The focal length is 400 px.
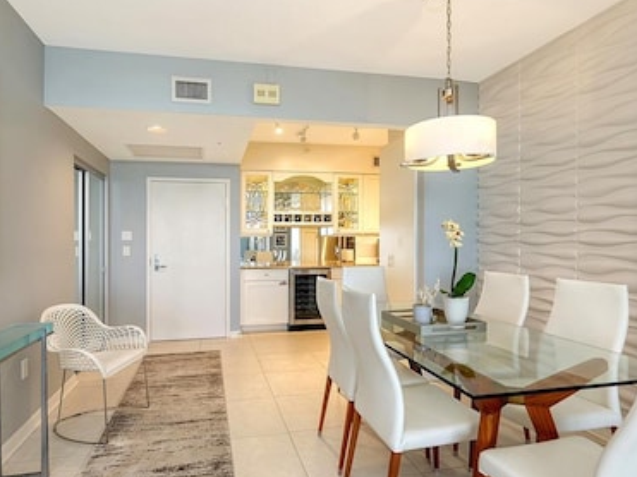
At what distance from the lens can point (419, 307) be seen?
7.67ft

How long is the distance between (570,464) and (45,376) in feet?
7.64

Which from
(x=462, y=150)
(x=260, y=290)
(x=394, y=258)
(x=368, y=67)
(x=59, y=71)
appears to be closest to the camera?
(x=462, y=150)

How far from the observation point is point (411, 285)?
383cm

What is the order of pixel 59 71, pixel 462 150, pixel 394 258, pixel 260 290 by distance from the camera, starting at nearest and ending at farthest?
1. pixel 462 150
2. pixel 59 71
3. pixel 394 258
4. pixel 260 290

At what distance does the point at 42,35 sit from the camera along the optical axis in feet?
8.64

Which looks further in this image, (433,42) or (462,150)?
(433,42)

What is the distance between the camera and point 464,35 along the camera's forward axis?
2.82 m

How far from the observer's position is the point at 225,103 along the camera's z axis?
306cm

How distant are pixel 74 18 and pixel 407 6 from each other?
2040mm

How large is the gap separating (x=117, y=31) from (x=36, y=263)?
162 cm

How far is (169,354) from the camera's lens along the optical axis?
4.17m

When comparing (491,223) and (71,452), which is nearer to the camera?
(71,452)

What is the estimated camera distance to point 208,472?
2058mm

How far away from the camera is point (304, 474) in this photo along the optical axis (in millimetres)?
2063

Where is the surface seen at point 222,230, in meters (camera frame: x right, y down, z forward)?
(-1.18, -0.09, 4.86)

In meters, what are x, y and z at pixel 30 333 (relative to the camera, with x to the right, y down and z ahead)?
(-1.40, 0.46, 1.87)

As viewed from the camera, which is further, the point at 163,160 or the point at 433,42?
the point at 163,160

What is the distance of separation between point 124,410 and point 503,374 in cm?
249

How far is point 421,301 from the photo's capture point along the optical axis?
2.61 metres

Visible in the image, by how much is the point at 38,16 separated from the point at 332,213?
3970 millimetres

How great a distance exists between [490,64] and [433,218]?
4.32ft

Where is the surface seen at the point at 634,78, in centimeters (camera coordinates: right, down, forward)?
(181, -92, 243)
